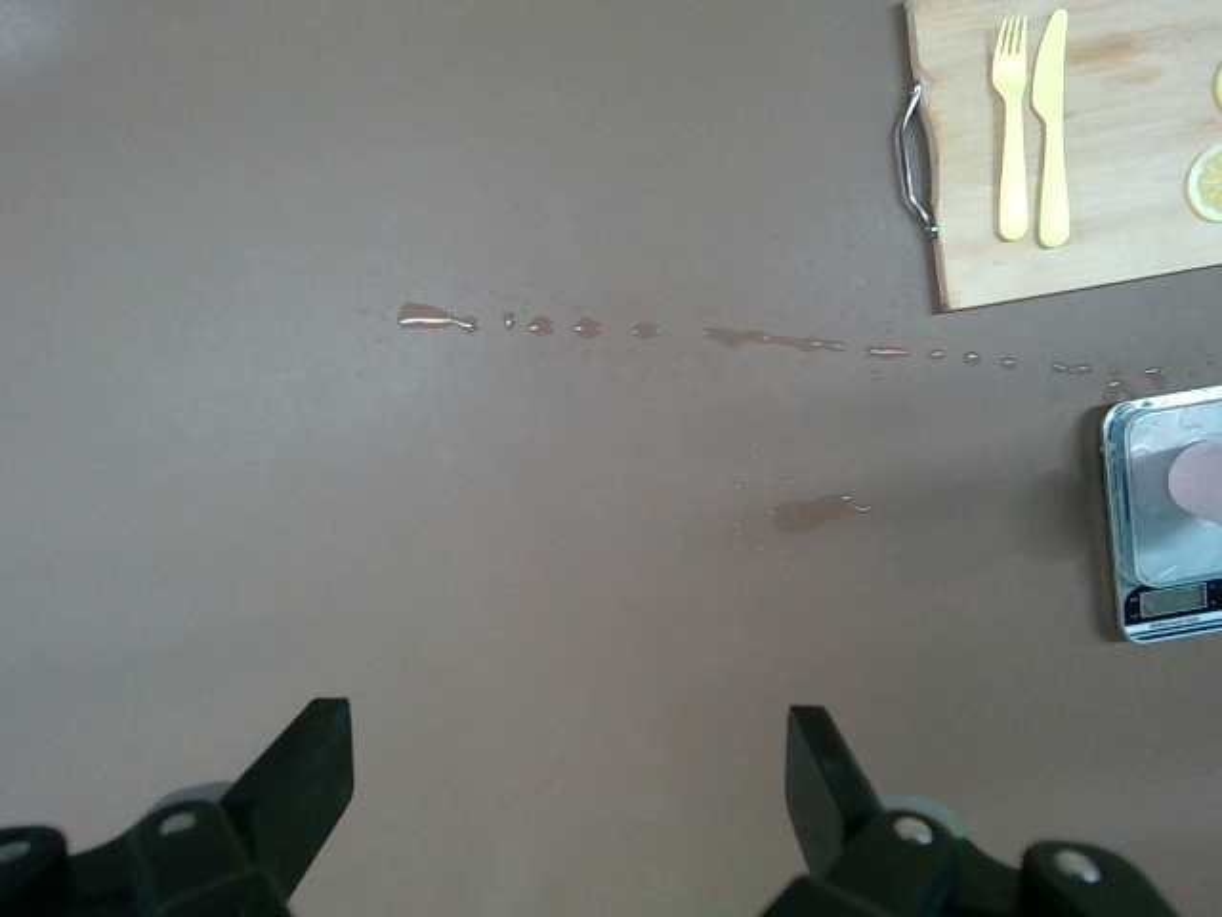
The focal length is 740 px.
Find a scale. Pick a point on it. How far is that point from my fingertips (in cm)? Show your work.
Where the fingertips would meet: pixel (570, 746), depth: about 16.4 cm
Scale: pixel (1159, 444), depth: about 57.3 cm
Forward = object depth - fingertip depth = 57.3 - 16.4 = 40.9 cm
Right of the fingertips: about 43.4 cm
Down from the fingertips: about -8.0 cm
Distance = sqrt(forward^2 + right^2 + down^2) = sqrt(40.9^2 + 43.4^2 + (-8.0)^2) = 60.2 cm
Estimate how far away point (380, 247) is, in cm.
57.9
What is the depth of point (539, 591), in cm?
61.8
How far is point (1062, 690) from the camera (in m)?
0.634
